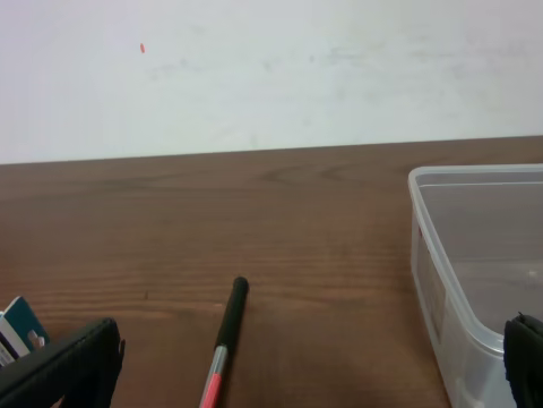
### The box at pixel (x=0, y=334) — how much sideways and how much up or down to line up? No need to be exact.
Left: 19 cm, down: 9 cm.

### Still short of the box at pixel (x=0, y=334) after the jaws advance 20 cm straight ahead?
Nope.

